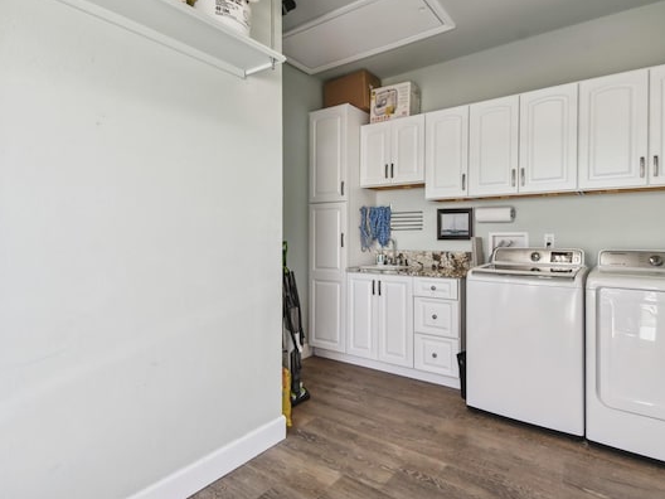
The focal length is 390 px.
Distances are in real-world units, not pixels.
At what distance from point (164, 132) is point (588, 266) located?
112 inches

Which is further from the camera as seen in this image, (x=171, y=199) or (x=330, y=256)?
(x=330, y=256)

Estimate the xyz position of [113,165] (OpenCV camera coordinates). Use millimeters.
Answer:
(-820, -316, 1533)

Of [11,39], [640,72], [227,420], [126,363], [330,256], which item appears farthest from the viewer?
[330,256]

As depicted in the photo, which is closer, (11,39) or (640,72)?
(11,39)

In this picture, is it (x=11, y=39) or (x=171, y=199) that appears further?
(x=171, y=199)

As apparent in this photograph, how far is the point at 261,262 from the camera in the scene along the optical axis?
2105mm

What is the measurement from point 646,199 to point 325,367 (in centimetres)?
278

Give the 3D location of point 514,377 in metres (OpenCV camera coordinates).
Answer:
(1.12, 0.79, 2.32)

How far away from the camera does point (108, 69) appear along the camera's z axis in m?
1.52

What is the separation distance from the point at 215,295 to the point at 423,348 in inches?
71.3

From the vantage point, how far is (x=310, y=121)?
3784mm

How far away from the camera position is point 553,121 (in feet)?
8.64

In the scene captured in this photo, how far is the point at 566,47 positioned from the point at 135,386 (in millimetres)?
3573

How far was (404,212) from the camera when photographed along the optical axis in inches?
147

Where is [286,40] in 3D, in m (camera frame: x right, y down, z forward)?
(-0.35, -1.63, 3.09)

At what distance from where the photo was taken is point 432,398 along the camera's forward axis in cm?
276

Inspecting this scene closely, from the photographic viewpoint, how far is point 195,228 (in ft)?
5.94

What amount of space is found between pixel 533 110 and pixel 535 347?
167 cm

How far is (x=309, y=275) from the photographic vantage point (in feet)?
12.5

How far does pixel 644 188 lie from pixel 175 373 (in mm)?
2914

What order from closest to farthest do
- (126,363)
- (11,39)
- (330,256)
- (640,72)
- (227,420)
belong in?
(11,39) < (126,363) < (227,420) < (640,72) < (330,256)

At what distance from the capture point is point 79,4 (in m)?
1.42
